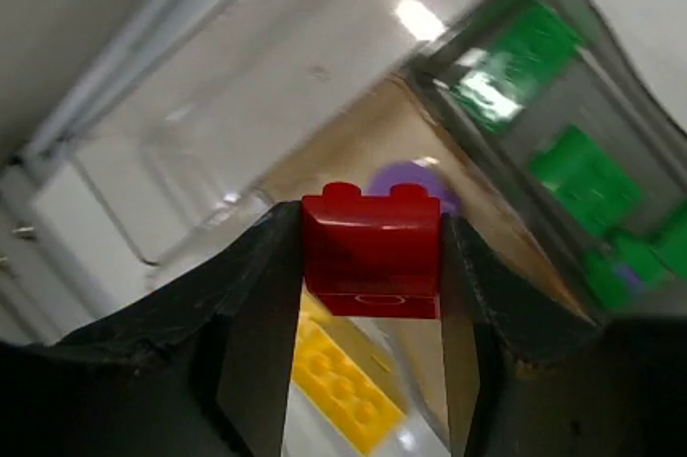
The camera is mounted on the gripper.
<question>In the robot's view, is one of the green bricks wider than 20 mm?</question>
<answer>yep</answer>
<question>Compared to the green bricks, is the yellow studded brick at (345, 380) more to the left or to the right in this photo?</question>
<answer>left</answer>
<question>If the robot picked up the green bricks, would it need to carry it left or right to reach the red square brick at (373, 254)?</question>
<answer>left</answer>
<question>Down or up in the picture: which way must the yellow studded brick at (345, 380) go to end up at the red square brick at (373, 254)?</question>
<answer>up</answer>
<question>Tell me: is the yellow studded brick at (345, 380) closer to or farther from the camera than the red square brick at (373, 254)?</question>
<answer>farther</answer>
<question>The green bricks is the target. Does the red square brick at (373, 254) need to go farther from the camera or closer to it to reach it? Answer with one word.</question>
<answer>farther</answer>
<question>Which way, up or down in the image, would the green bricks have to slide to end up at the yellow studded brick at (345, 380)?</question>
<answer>down</answer>
